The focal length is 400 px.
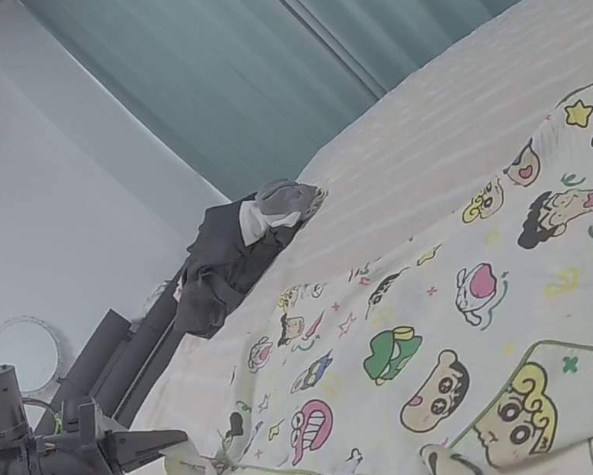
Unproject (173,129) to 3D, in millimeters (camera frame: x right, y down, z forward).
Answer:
(-831, -697, 2702)

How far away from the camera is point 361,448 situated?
227 millimetres

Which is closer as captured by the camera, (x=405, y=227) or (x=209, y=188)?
(x=405, y=227)

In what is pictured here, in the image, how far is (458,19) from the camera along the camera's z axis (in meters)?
1.323

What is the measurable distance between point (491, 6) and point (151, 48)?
1.852 metres

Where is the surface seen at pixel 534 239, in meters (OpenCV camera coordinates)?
(0.142, -0.001, 0.212)

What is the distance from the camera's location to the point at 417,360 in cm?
23.8

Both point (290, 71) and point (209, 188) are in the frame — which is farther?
point (209, 188)

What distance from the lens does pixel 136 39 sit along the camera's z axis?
227.1cm

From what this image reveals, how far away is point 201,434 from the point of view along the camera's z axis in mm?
548

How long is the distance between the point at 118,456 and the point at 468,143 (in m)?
0.501

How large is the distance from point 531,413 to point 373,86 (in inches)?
70.75

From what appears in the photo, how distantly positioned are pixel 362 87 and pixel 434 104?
3.690 feet

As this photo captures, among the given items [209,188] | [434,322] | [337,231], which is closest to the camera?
[434,322]

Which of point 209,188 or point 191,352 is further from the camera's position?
point 209,188

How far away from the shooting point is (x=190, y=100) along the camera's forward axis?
7.936 ft

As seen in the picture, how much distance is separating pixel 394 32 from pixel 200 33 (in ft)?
3.423

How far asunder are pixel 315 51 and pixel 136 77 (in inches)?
52.18

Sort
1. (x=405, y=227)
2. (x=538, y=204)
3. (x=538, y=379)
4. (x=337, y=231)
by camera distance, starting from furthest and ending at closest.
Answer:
(x=337, y=231) → (x=405, y=227) → (x=538, y=204) → (x=538, y=379)

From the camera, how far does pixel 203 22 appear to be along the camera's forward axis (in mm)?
1968

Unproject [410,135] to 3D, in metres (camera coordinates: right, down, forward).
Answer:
(0.202, -0.193, 0.712)

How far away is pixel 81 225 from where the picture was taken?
2.646 meters

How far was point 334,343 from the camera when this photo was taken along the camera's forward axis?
368 millimetres
